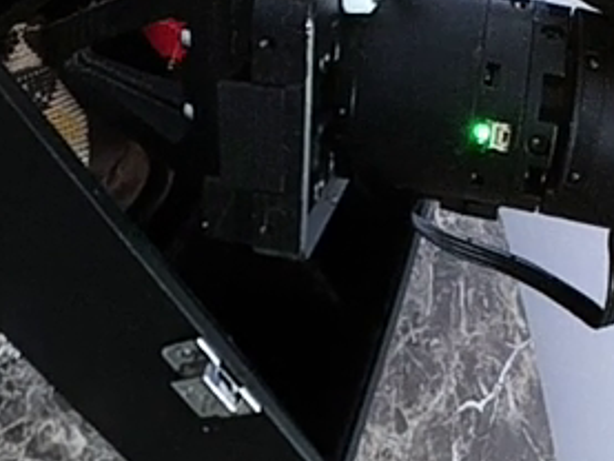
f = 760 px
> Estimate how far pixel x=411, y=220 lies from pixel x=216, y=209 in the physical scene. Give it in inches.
6.6
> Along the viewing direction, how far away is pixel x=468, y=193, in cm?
19.3
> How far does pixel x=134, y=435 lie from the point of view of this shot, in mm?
247
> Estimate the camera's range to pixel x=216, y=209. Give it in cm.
18.4
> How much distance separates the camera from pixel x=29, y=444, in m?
0.230
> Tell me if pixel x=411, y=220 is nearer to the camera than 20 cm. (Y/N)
N
